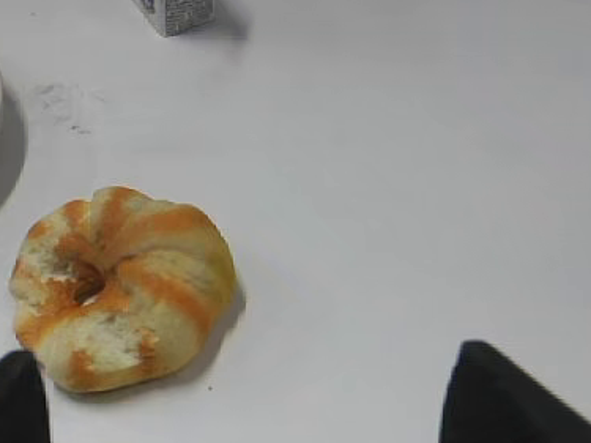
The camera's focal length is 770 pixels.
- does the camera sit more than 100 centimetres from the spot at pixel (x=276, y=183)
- No.
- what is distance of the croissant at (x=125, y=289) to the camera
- Roughly 33.2 centimetres.
